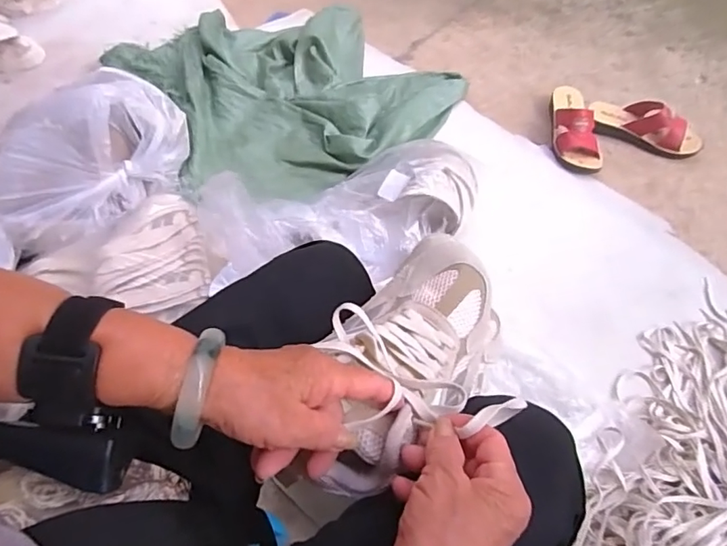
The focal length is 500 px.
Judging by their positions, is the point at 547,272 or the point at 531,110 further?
the point at 531,110

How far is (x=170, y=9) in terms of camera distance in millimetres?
1341

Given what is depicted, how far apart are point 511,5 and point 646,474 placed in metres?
1.166

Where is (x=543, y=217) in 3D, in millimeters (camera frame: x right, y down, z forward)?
(350, -108, 975)

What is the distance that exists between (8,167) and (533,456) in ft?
2.766

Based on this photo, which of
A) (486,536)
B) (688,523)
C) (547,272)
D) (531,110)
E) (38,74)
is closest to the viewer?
(486,536)

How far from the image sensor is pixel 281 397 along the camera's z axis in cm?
27.3

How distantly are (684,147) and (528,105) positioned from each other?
327mm

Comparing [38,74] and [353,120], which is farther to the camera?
[38,74]

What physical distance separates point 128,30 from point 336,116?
72.1 centimetres

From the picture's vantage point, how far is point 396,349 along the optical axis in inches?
14.52

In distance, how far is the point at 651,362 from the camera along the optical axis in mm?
823

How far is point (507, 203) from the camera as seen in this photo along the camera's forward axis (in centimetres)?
97.7

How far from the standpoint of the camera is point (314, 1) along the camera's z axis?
1.283 metres

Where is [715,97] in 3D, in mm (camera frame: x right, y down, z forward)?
(819, -408, 1170)

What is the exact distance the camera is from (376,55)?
1.219 m

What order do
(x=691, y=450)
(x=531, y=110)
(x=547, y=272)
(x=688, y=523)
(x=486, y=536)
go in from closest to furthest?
(x=486, y=536) → (x=688, y=523) → (x=691, y=450) → (x=547, y=272) → (x=531, y=110)

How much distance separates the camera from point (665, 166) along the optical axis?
105.3 cm

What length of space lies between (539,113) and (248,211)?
0.767 m

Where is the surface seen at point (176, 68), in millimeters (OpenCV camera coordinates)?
(-429, -469, 1151)

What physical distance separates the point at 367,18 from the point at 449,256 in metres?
1.049

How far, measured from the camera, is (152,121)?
0.813 metres

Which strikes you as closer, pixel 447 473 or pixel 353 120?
pixel 447 473
